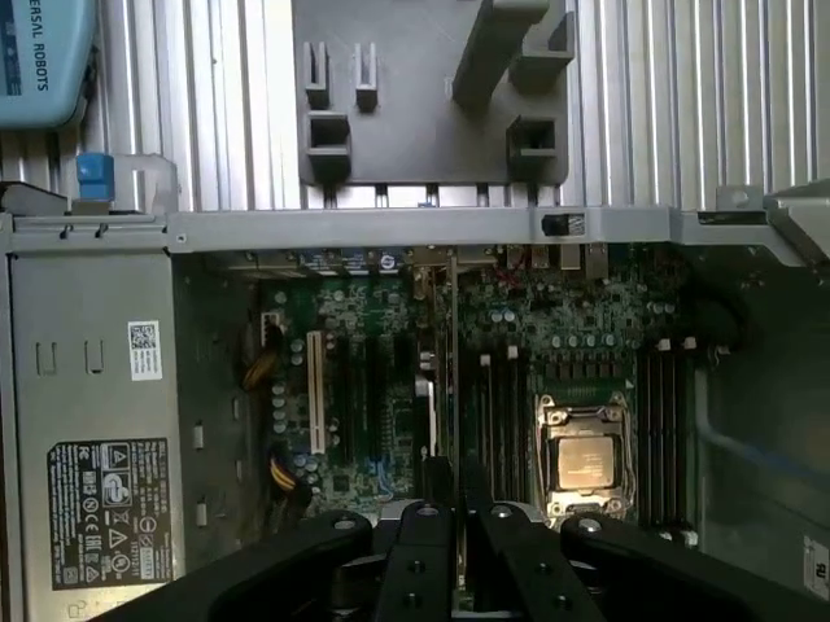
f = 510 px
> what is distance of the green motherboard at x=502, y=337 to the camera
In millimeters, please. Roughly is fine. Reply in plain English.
Around 380mm.
